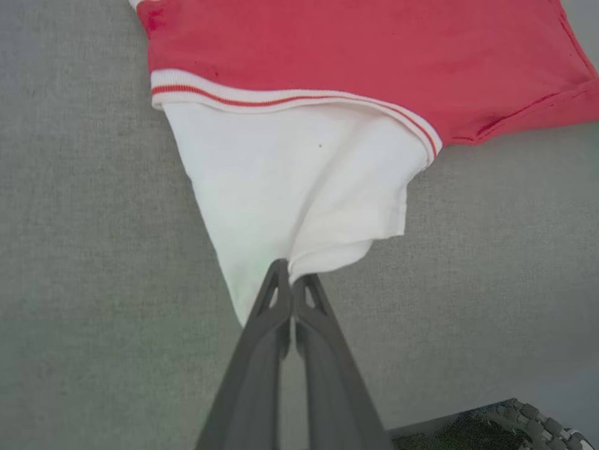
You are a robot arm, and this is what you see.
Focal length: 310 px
Prompt: distance from camera to the white sleeve at (297, 182)? I need it in cm.
Response: 16.7

Prompt: What's the range from the camera to point (475, 76)? I need it in cm.
Response: 25.2

Prompt: Measure how far point (145, 129) and the white sleeve at (297, 182) are from each other. I need it in cm.
Response: 9.1

Prompt: I want to know how far point (242, 32) is from the camera. I need it in cm.
Response: 19.5

Prompt: Depth comparison between point (191, 365) and point (416, 58): which is farther?
Response: point (416, 58)

Prompt: Point (145, 129) — depth? I need it in cm.
Response: 17.2

Prompt: What distance is point (339, 154) from the camera at? I need it in cm.
Response: 17.4

Prompt: Give the depth of point (256, 64) relative to the camera. I need it in cm.
Response: 19.2

